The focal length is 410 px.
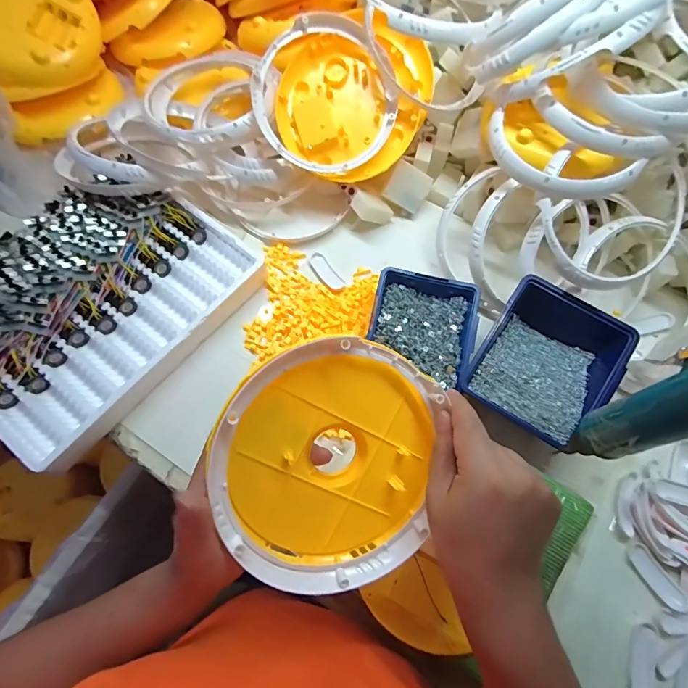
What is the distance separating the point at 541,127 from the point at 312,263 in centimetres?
32.2

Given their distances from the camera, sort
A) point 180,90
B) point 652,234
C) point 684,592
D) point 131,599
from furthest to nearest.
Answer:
1. point 180,90
2. point 652,234
3. point 684,592
4. point 131,599

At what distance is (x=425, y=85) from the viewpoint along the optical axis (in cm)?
57.5

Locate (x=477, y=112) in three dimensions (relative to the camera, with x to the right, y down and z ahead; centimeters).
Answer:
(17.7, -30.2, 55.9)

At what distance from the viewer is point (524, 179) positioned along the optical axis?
1.556 feet

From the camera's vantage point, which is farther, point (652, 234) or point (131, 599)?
point (652, 234)

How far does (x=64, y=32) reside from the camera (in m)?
0.604

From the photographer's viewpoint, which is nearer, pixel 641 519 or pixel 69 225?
pixel 641 519

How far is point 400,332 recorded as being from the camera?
49.2 centimetres

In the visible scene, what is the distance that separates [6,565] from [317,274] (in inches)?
35.40

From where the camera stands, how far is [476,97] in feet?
1.889

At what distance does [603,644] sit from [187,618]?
0.405m

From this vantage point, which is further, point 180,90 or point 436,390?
point 180,90

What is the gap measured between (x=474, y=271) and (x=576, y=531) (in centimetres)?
32.0

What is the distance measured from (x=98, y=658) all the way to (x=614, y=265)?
718 mm

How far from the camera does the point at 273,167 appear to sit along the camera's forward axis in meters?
0.580

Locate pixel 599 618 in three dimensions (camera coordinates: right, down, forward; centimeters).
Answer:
(26.7, 28.6, 40.4)

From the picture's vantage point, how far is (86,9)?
23.64 inches

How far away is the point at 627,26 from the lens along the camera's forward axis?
410mm

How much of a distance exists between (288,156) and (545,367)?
424 millimetres

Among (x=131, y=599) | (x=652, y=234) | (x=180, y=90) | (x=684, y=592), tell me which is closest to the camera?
(x=131, y=599)

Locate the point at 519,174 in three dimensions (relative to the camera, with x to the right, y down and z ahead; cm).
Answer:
(20.0, -19.1, 47.5)

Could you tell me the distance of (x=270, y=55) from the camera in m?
0.543
